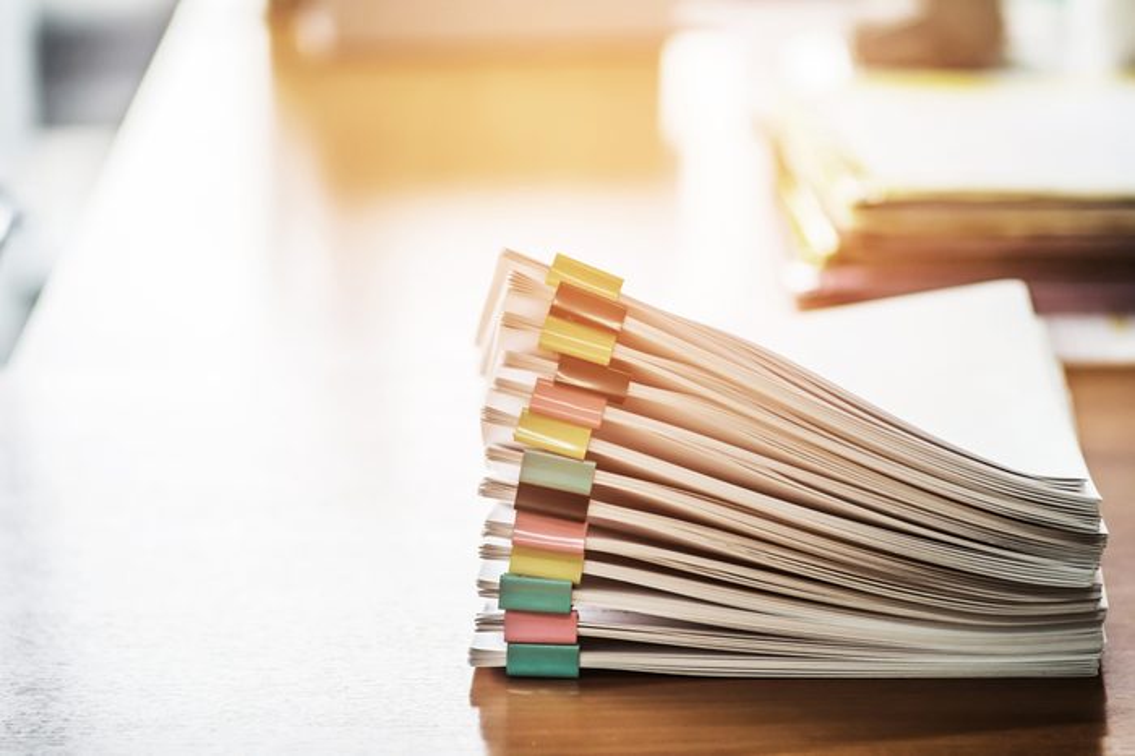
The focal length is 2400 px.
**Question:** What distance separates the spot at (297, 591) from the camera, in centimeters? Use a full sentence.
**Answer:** In camera coordinates, the spot at (297, 591) has a depth of 88.5cm.

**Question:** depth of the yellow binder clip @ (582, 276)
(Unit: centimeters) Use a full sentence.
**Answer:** The yellow binder clip @ (582, 276) appears at a camera distance of 79.1cm.

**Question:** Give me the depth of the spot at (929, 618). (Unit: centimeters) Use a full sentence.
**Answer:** Relative to the camera, the spot at (929, 618) sits at a depth of 81.7cm.

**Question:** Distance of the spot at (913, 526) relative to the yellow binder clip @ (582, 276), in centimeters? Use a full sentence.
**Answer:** The segment joining the yellow binder clip @ (582, 276) and the spot at (913, 526) has a length of 13.9cm.

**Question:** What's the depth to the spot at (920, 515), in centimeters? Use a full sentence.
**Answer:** Seen from the camera, the spot at (920, 515) lies at a depth of 80.3cm.

